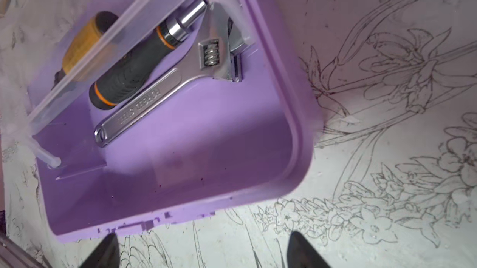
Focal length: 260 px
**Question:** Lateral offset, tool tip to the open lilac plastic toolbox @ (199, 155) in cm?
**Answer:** From here, 0.4 cm left.

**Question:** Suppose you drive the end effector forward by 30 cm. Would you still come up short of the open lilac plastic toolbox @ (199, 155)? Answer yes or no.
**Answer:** No

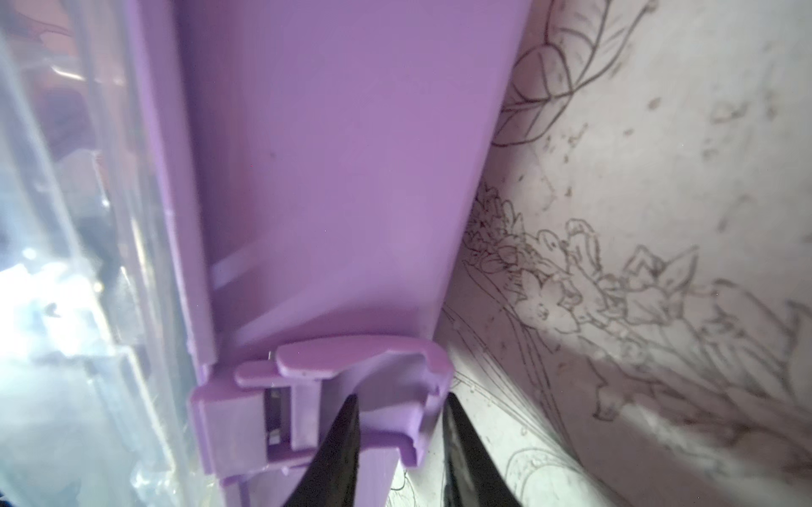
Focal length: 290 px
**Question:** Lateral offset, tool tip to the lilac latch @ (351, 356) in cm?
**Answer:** From here, 1.4 cm left.

